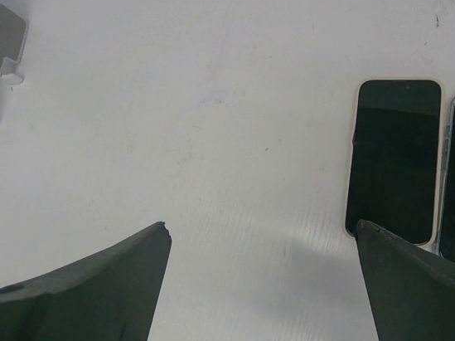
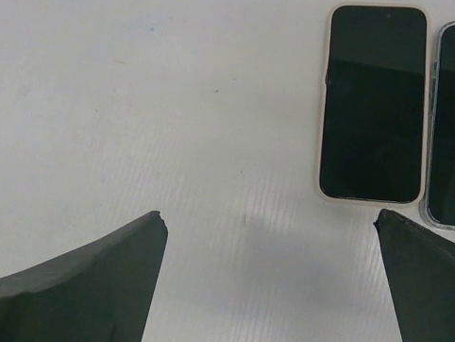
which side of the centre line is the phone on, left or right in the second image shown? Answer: right
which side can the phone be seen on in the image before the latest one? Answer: right
